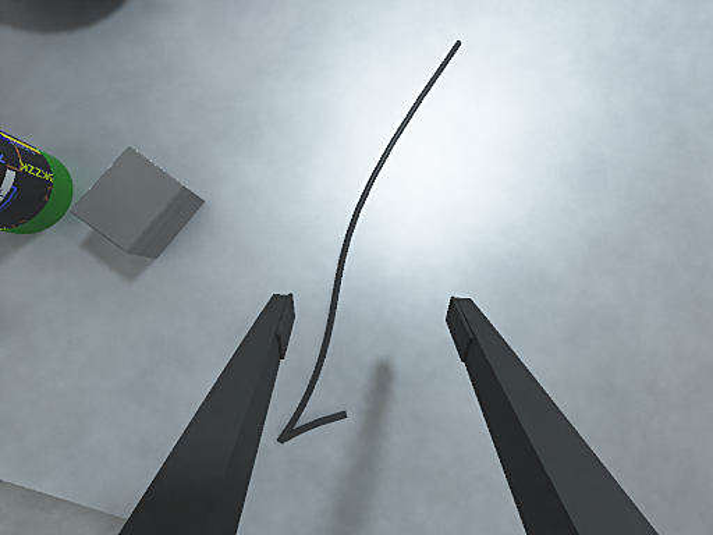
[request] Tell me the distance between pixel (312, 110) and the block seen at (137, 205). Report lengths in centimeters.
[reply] 13.6
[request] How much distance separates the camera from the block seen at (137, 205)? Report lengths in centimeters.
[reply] 17.5
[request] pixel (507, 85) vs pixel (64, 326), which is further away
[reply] pixel (507, 85)
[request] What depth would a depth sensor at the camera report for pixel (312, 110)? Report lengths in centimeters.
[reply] 22.2
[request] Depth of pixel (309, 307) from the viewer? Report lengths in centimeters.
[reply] 20.9
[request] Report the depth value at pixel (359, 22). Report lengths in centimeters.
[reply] 23.1
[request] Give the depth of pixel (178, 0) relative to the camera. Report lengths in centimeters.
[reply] 22.0
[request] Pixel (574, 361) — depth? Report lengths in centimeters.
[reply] 22.3
